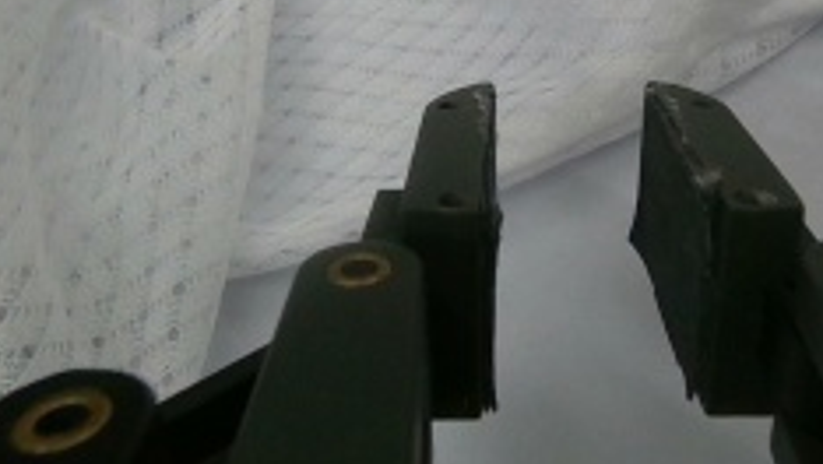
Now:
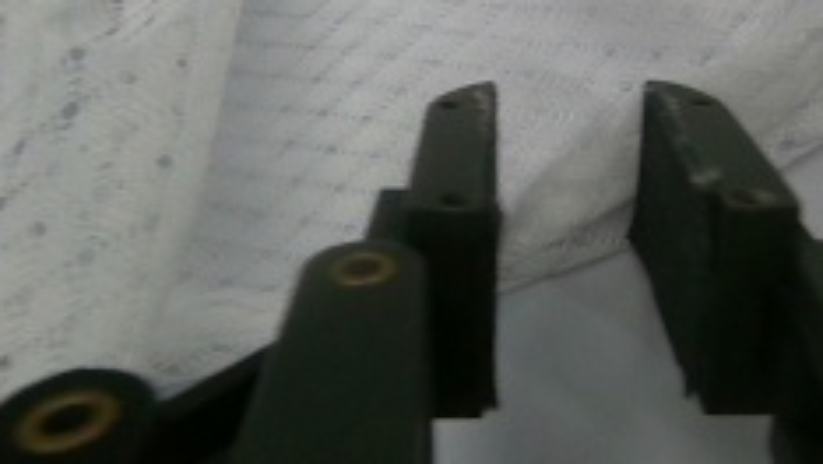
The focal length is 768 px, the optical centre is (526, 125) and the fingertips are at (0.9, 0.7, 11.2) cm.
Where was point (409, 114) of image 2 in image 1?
[387, 90]
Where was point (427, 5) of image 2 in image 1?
[400, 4]
